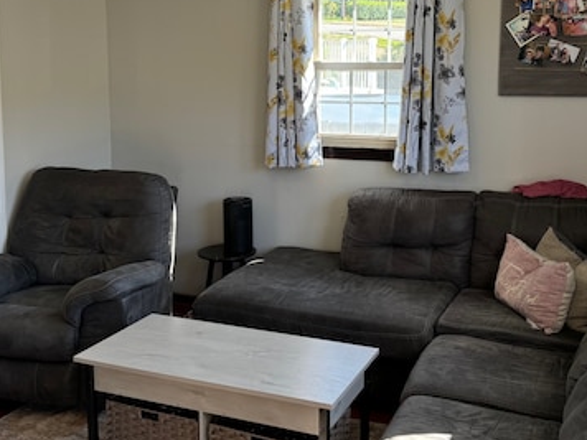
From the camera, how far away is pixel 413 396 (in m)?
2.68

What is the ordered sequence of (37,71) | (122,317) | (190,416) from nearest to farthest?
1. (190,416)
2. (122,317)
3. (37,71)

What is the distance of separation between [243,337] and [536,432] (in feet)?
3.93

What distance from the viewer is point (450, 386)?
271 centimetres

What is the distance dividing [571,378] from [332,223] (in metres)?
2.09

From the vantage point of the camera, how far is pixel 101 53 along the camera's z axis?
478cm

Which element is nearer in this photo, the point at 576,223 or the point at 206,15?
the point at 576,223

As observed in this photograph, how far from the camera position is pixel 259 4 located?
4.35 m

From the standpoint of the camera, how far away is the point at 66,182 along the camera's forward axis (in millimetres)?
4167

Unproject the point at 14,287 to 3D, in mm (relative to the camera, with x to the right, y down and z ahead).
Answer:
(-1415, 337, 3848)

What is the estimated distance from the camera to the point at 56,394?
3.34 metres

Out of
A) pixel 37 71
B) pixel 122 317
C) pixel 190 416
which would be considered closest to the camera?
pixel 190 416

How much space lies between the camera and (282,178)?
4.49 meters

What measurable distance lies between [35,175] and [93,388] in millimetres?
1751

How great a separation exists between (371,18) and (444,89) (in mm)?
642

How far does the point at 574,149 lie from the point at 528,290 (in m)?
0.97

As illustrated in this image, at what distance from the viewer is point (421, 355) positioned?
3055 mm

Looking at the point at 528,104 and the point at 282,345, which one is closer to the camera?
the point at 282,345

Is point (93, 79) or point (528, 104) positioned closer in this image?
point (528, 104)

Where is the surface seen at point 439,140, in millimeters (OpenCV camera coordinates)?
(796, -432, 3966)

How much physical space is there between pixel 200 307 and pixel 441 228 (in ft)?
4.25

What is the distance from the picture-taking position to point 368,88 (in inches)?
168

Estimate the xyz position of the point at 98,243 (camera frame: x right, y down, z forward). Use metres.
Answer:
(-1.05, 0.12, 4.05)
